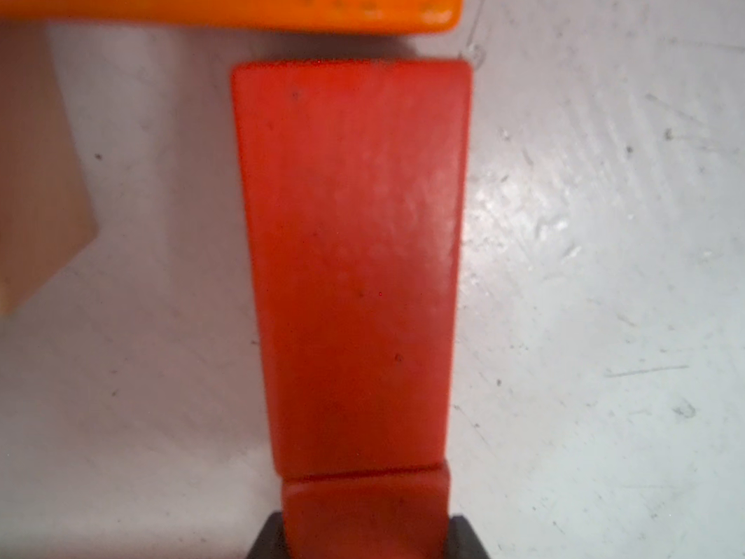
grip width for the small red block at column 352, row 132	2.8 centimetres
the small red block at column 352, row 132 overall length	5.8 centimetres
